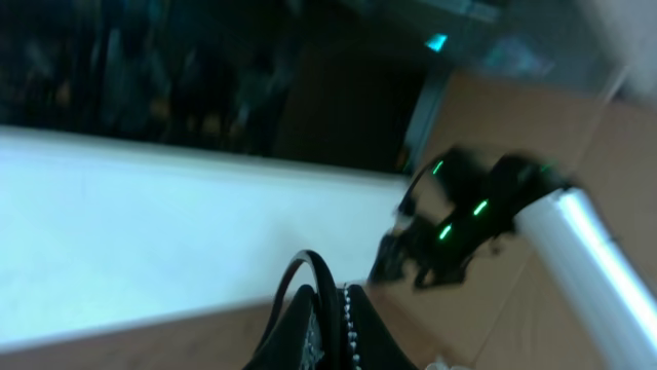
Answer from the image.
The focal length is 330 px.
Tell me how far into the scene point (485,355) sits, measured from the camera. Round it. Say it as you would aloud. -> ninety-two centimetres
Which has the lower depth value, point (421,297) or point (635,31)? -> point (635,31)
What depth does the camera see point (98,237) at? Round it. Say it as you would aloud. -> sixty centimetres
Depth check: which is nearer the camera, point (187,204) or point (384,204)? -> point (187,204)
